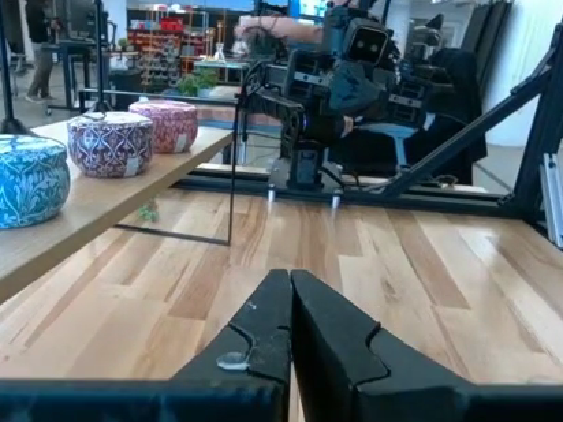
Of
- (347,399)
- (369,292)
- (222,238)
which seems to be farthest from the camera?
(222,238)

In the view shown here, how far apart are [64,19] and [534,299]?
393.3 centimetres

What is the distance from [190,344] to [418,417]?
35.3cm

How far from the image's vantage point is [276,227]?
0.63m

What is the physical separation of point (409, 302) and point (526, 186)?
38.2 cm

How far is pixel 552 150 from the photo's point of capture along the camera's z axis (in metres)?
0.69

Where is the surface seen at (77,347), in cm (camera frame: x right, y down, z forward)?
(-16.9, 11.3, 35.1)

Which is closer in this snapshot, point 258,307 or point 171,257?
point 258,307

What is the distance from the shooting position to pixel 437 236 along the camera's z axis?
65.0cm

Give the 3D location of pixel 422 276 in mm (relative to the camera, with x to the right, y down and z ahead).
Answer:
(165, 77, 529)

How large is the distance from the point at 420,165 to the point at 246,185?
11.31 inches

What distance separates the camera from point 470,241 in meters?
0.64

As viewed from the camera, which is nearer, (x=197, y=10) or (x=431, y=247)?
(x=431, y=247)

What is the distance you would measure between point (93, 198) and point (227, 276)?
236 mm

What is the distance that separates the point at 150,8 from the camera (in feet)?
11.66

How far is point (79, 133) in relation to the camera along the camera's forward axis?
29.5 cm

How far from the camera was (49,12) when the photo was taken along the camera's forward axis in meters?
3.51

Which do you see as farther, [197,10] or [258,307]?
[197,10]

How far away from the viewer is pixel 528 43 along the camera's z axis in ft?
11.28

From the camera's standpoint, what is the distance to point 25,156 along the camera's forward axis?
0.694ft

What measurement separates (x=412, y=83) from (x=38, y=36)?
3.85m

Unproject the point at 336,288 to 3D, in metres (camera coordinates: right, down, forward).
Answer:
(0.059, 0.085, 0.482)

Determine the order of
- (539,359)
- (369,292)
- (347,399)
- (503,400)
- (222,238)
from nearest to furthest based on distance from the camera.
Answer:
(503,400) → (347,399) → (539,359) → (369,292) → (222,238)
